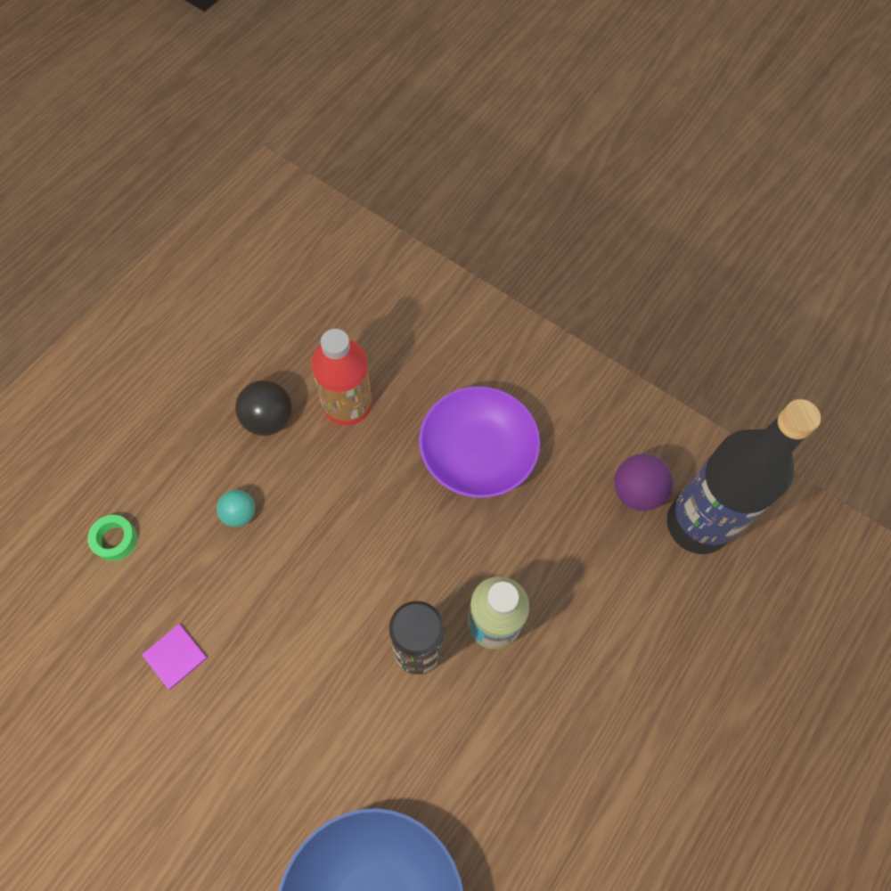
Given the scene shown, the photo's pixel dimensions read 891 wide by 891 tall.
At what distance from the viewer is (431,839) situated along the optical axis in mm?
816

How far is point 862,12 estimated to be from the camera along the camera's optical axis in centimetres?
233.4

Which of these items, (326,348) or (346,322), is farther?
(346,322)

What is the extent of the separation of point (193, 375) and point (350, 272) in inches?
9.69

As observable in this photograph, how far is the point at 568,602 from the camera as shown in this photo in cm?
95.8

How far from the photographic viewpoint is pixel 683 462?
102.8 cm

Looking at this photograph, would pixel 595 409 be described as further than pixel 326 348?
Yes

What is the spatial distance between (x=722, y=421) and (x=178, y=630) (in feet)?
4.262

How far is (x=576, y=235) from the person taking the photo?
2023 mm

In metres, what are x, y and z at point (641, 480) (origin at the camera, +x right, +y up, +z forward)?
(0.220, -0.040, 0.949)

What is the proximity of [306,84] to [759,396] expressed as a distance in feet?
4.528

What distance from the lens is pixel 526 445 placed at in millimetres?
1014

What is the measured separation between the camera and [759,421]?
183.9 cm

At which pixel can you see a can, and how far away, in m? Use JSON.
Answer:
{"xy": [417, 636], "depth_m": 0.807}

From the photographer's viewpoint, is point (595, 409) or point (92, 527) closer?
point (92, 527)

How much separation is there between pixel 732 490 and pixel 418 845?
1.524 feet

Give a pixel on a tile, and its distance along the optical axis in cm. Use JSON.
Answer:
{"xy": [175, 657], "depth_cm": 92.0}

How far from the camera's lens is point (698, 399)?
1.857 m

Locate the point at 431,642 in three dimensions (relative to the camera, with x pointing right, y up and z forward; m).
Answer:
(-0.013, -0.188, 0.805)
